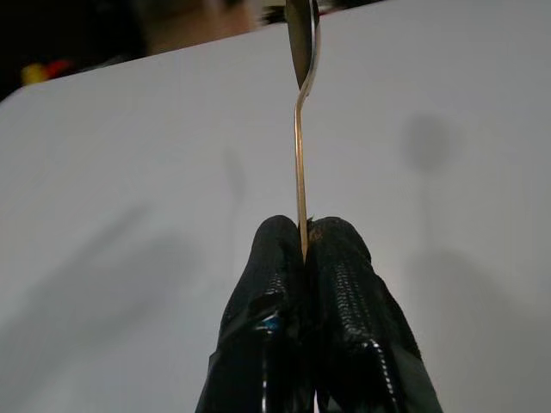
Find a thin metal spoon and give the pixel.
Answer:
(299,130)

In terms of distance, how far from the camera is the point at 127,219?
267 mm

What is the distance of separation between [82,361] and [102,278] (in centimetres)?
5.6

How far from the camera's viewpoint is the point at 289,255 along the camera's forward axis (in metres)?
0.075

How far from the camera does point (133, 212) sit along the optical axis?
0.273 m

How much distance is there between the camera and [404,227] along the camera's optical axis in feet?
0.644

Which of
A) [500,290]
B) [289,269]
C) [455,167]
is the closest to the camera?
[289,269]

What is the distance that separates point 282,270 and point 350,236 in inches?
0.79

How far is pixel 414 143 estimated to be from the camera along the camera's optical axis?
0.248 m

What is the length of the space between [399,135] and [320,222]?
0.652 ft

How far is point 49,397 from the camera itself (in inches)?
6.88

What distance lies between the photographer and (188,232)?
239mm

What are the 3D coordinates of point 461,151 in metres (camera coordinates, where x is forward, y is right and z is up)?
(0.231, 0.123, 0.034)

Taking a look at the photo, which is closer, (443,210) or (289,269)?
(289,269)

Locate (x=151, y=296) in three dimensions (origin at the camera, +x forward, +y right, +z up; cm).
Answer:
(20.6, -7.2, -5.4)

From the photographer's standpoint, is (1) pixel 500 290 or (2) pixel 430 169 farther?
(2) pixel 430 169

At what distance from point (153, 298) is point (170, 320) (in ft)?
0.070

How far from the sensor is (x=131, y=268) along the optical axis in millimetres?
228
